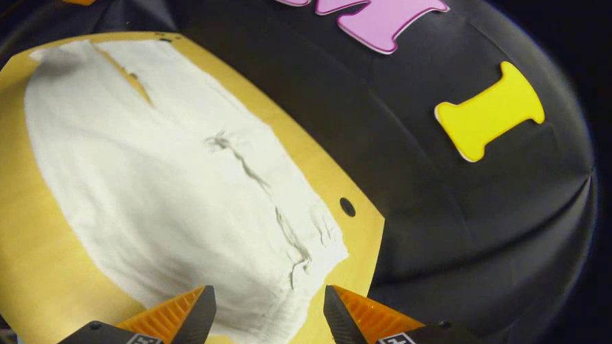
Measured from the camera, the point at (281, 172) is 0.384 m away.
The image puts the point at (174, 321) at a depth of 0.070 m.
As for the point at (181, 67) and the point at (313, 337), the farther away is the point at (181, 67).
As the crow flies, the point at (174, 321) to the point at (281, 172) is 0.325 m.
Out of the point at (251, 279) and the point at (403, 226), the one further from the camera is the point at (403, 226).
The distance separating the point at (286, 34) and the point at (403, 226) is roughly 0.658 m.
